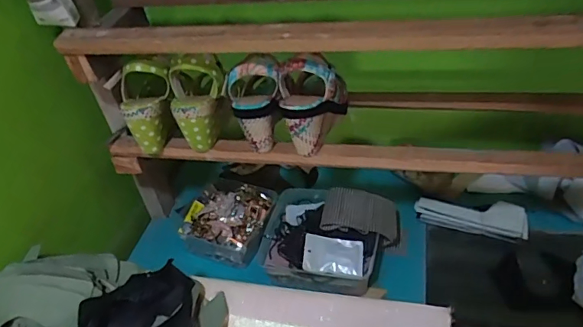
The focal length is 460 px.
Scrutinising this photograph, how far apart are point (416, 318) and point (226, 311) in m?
0.250

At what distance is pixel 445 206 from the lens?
0.866 meters

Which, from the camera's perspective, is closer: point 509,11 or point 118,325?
point 118,325

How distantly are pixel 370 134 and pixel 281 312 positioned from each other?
0.538 meters

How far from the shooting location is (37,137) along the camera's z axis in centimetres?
77.9

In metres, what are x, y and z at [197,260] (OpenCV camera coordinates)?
(-0.178, 0.184, 0.882)

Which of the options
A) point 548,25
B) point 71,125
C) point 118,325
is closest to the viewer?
point 548,25

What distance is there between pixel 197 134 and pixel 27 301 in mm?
319

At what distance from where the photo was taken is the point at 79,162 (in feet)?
2.779

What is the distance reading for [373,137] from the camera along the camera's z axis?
1.075 meters

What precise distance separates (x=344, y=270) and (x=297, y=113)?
283 mm

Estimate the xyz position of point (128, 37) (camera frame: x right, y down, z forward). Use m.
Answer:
(-0.226, -0.176, 0.646)

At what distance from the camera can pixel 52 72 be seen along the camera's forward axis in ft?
2.515

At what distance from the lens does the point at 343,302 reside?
24.42 inches

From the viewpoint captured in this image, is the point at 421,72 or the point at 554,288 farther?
the point at 421,72

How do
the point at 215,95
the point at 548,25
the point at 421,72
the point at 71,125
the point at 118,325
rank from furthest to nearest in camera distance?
the point at 421,72, the point at 71,125, the point at 215,95, the point at 118,325, the point at 548,25

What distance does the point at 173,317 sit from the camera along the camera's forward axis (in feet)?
2.042

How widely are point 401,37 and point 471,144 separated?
1.755ft

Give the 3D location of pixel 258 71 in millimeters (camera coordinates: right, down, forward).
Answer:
(-46, -129, 651)

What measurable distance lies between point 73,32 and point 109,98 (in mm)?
145

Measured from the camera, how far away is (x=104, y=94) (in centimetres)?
79.6

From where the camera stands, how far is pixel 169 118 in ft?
2.407
